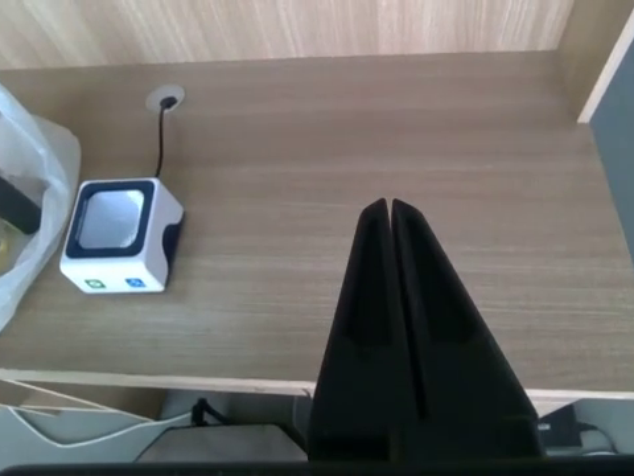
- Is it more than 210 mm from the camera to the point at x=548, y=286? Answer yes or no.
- yes
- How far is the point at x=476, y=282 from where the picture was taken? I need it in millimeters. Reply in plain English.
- The camera sees the point at x=476, y=282 at a depth of 422 mm.
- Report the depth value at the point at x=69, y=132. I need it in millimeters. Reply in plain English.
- As far as I can tell, the point at x=69, y=132 is 606 mm from the camera.
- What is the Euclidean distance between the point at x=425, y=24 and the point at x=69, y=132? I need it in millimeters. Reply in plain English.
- The segment joining the point at x=425, y=24 and the point at x=69, y=132 has a length of 494 mm.
